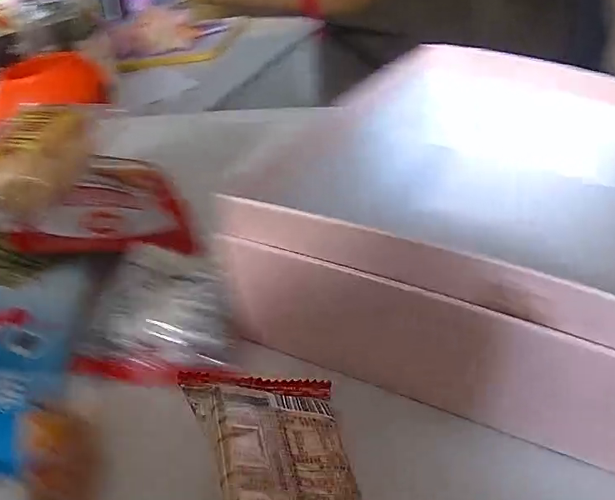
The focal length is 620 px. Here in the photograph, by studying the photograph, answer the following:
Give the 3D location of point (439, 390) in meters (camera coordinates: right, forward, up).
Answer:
(0.045, 0.205, -0.047)

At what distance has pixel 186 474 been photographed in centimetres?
19.5

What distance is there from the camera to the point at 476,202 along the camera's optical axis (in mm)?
313

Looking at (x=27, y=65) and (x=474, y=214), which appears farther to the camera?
(x=27, y=65)

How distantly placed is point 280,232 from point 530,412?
0.331 feet

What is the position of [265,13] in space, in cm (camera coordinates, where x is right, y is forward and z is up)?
(-12.4, 179.0, 72.3)

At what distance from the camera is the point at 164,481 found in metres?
0.194

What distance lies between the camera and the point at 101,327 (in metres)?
0.251

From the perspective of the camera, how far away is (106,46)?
2.824ft

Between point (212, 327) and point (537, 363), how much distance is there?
0.121 meters

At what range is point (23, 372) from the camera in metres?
0.220

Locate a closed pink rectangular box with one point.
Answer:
[502,257]

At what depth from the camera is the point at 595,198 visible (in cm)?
31.1

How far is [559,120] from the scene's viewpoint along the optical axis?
12.45 inches

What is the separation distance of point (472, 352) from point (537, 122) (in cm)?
18.6

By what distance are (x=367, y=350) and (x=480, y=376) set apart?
4.2 cm

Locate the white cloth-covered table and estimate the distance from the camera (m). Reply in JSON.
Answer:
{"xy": [427, 492], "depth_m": 0.182}

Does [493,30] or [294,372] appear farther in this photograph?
[493,30]

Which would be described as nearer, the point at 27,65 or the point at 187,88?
the point at 27,65
